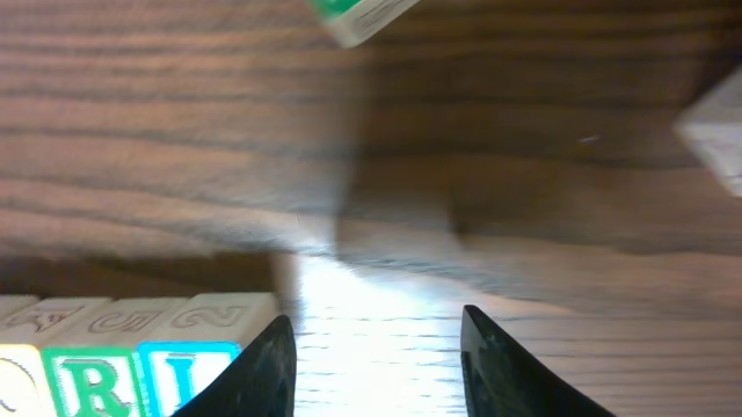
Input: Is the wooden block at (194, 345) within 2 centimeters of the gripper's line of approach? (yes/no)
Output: No.
